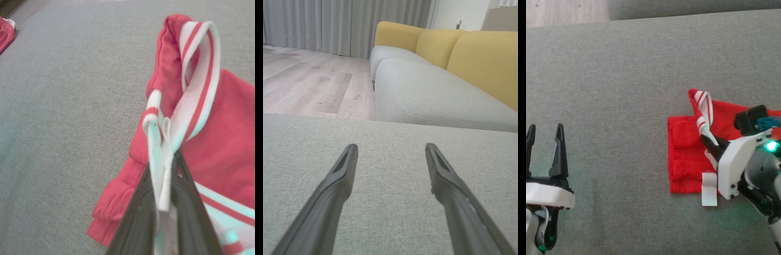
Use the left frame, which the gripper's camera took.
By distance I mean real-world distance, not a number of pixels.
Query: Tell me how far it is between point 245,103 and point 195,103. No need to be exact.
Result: Just about 7 centimeters.
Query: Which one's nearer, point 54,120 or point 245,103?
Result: Point 245,103 is closer.
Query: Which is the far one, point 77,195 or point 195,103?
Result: Farther: point 77,195
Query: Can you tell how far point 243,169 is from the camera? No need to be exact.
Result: Point 243,169 sits about 12 centimeters away.
